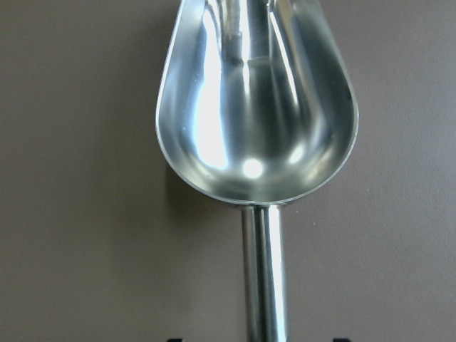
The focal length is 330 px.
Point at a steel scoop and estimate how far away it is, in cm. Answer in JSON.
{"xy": [257, 117], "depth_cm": 16.8}
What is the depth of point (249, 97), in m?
0.17
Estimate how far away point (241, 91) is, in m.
0.17
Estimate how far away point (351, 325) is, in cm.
18.2
